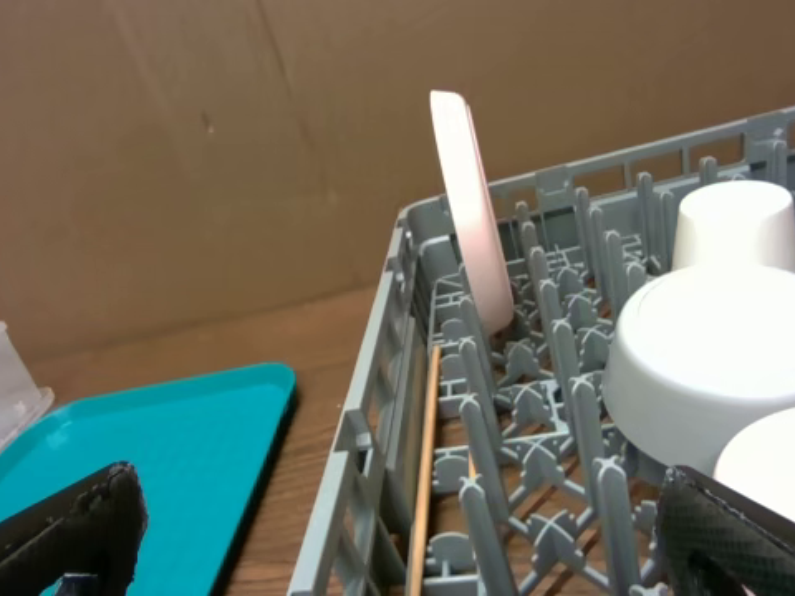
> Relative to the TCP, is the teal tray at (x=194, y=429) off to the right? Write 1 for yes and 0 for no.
0
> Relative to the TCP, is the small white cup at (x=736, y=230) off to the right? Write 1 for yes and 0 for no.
1
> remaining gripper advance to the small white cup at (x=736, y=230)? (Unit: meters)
In the pointing direction, the distance still to close between the jaws and the small white cup at (x=736, y=230) is 0.211 meters.
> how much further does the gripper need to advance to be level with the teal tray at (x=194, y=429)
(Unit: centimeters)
Projected onto the approach axis, the distance from the fingertips to the teal tray at (x=194, y=429) comes to 31.0 centimeters.
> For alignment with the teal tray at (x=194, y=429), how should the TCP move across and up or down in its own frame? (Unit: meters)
In the gripper's own frame, pointing the fingers straight at the teal tray at (x=194, y=429) calls for a shift of 0.182 meters to the left and 0.234 meters down.
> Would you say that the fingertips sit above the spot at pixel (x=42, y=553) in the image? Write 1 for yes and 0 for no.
1.
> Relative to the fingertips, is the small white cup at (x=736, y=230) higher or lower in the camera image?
In the camera image, the small white cup at (x=736, y=230) appears higher than the fingertips.
